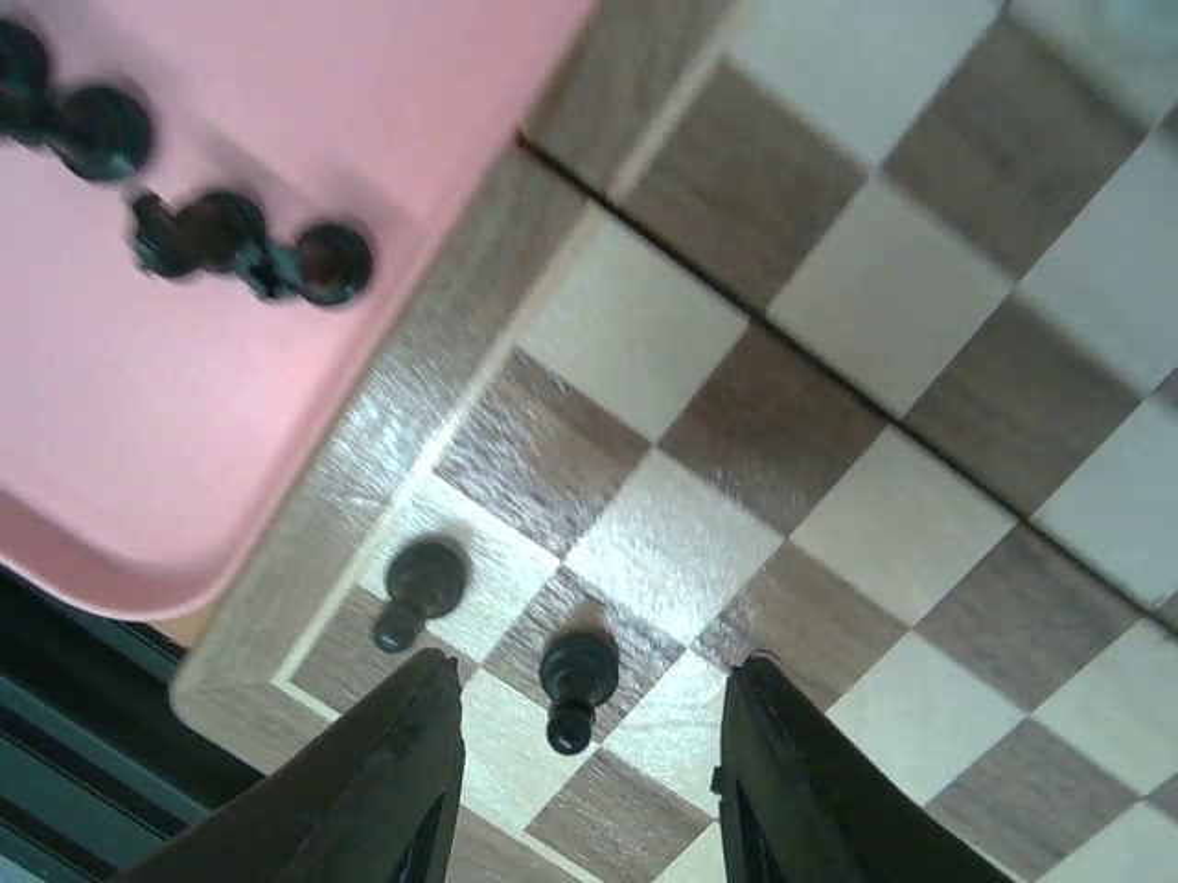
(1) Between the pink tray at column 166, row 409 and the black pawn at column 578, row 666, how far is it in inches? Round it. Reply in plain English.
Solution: Looks like 4 in.
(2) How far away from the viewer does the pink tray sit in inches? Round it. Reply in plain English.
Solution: Approximately 6 in.
